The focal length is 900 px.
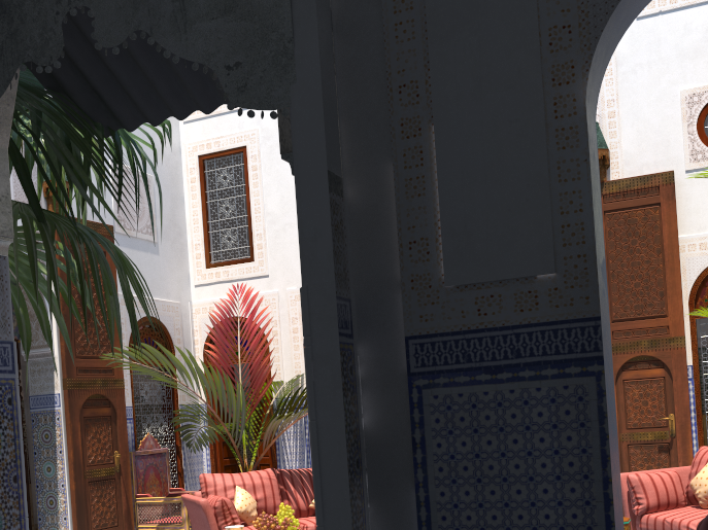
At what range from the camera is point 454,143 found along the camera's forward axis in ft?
7.14

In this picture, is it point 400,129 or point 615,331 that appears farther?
point 615,331

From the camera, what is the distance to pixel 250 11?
2098mm

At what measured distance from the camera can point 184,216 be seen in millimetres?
7943

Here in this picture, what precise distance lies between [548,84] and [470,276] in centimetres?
45

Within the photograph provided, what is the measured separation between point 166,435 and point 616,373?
3.62 meters

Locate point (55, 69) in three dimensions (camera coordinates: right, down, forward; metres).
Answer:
(-1.03, -0.67, 3.25)

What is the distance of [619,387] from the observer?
6334mm

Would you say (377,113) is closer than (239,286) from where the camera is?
Yes

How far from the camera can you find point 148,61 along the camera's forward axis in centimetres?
318

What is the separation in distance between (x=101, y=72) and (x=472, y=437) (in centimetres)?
197

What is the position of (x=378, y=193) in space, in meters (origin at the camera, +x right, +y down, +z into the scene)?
(0.06, -0.17, 2.25)

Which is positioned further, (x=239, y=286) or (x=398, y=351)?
(x=239, y=286)

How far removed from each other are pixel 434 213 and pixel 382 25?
19.0 inches

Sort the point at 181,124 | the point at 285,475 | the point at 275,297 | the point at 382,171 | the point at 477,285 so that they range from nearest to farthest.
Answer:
1. the point at 477,285
2. the point at 382,171
3. the point at 285,475
4. the point at 275,297
5. the point at 181,124

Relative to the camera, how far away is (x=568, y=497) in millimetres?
1972

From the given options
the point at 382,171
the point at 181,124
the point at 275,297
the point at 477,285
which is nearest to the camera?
the point at 477,285

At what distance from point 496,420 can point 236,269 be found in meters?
5.80

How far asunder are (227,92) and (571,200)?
2.63 ft

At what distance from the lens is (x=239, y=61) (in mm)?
2096

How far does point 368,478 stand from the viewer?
217cm

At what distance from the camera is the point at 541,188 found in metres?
2.08

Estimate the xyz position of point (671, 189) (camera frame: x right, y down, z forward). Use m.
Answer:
(2.16, -0.50, 6.38)
